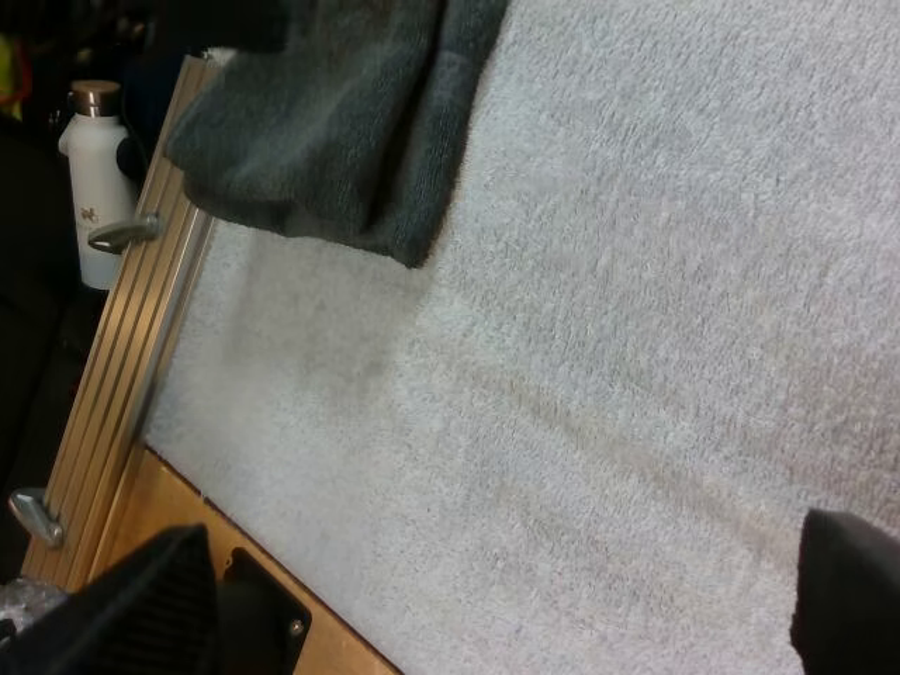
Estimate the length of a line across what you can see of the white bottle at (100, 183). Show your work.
Real size ≈ 5.9 cm
Edges: (72, 188), (128, 179)
Size in the image = √((128 − 72)² + (188 − 179)²) = 57 px
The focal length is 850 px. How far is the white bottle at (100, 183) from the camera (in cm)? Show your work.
Depth = focal length × real size / size in the image = 850 × 5.9 / 57 = 88.0 cm
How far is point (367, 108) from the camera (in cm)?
45.2
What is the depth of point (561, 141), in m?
0.404
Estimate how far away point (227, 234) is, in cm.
60.1
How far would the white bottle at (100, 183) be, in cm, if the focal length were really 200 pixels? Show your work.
Depth = focal length × real size / size in the image = 200 × 5.9 / 57 = 20.7 cm
